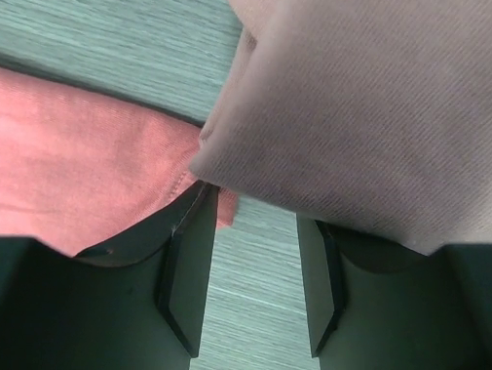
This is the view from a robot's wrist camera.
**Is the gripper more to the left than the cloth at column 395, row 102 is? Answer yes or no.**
yes

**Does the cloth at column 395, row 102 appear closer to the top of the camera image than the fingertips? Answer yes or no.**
yes

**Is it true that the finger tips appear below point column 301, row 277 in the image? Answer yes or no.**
no

